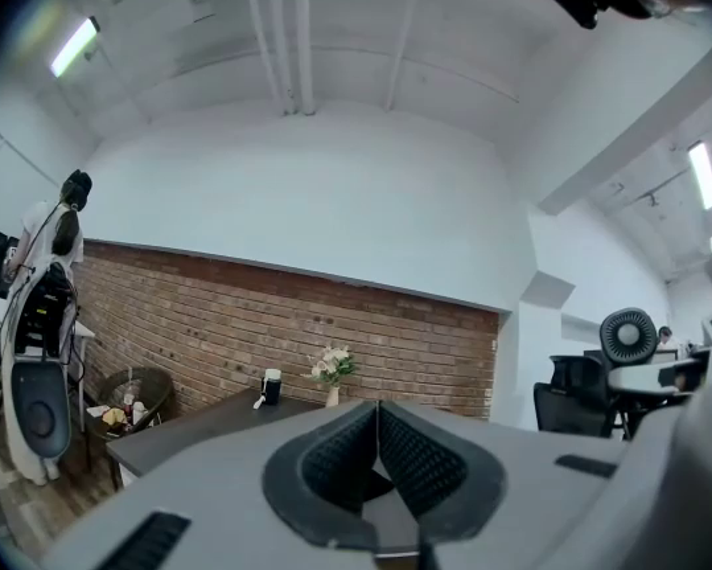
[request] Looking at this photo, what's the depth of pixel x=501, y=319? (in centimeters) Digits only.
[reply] 108.6
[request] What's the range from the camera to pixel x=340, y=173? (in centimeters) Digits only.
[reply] 122.1
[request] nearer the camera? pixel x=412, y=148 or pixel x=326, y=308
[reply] pixel x=326, y=308
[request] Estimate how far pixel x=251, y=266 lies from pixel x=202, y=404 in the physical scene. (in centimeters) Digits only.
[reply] 88.5
